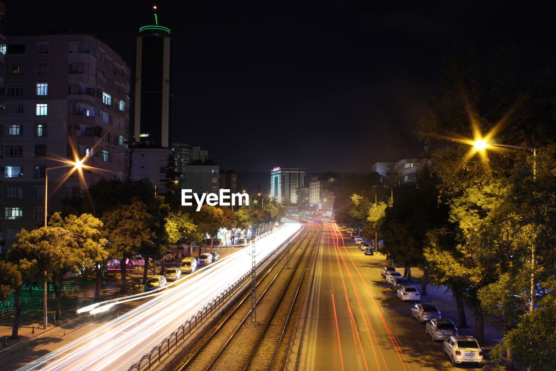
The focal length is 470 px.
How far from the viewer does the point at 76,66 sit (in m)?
51.1

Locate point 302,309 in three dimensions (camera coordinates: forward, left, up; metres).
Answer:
(34.63, -1.79, -9.24)

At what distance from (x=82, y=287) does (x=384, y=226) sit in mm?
28487

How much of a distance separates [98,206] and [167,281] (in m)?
11.5

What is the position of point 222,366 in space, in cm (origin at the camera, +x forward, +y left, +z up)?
(2201, 266, -862)

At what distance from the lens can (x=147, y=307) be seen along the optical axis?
111ft

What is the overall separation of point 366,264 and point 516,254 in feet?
160

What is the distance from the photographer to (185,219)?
56.4m

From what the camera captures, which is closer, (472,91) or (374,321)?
(472,91)

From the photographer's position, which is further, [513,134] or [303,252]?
[303,252]

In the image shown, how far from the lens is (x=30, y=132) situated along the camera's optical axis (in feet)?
168

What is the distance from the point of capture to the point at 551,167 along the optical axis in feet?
44.2

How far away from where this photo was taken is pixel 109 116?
56375mm

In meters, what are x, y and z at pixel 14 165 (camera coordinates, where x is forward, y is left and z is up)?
(50.87, 28.92, 2.14)

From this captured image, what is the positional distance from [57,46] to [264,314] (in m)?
37.7

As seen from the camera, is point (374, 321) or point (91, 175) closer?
point (374, 321)

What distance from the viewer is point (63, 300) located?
120 feet

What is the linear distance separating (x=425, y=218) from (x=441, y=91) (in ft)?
43.8

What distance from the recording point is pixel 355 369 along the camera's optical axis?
830 inches

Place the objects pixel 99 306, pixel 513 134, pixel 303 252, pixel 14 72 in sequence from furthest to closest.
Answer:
pixel 303 252 → pixel 14 72 → pixel 99 306 → pixel 513 134

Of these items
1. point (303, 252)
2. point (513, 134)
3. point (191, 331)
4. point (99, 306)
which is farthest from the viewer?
point (303, 252)

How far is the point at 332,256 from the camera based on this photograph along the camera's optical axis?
7106 centimetres

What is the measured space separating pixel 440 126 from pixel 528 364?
47.0ft
